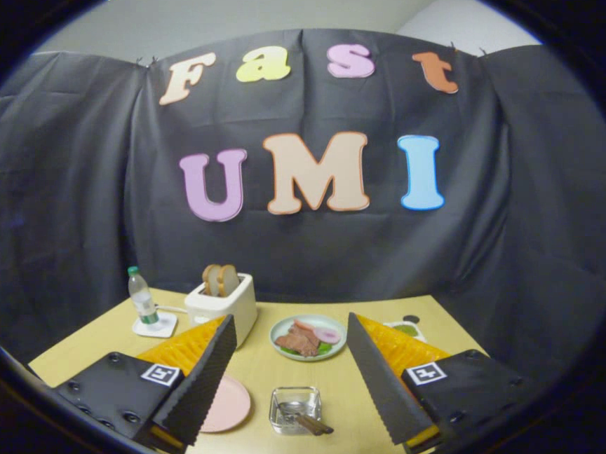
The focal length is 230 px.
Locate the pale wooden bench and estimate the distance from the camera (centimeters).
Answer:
[258,377], 40.0 centimeters

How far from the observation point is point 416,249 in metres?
0.768

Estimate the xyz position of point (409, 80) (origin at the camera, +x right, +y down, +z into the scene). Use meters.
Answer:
(0.452, -0.709, 0.695)

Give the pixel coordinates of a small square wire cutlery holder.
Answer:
(295,410)

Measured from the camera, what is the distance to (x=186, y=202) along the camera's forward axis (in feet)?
2.779

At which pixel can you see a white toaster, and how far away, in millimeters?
[223,307], 460 millimeters

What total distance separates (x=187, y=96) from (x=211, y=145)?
1.196ft

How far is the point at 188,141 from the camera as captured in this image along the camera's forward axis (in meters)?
0.820

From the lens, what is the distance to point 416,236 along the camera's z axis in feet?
2.521

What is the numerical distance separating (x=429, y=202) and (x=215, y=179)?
31.86 inches

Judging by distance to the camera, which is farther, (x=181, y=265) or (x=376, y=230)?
(x=181, y=265)

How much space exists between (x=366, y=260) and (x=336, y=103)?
69.0 centimetres

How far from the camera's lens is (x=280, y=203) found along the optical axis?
0.817 m

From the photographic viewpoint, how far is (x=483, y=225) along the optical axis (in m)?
0.674

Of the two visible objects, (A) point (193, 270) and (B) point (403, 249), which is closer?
(B) point (403, 249)

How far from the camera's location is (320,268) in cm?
83.6

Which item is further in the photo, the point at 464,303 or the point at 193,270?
the point at 193,270

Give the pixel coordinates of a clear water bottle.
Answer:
(142,300)

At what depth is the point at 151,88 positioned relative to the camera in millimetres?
802

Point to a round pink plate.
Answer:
(226, 405)

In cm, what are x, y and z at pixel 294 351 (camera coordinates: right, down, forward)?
(-1.8, 34.1, 47.4)

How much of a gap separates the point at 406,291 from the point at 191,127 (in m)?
1.159
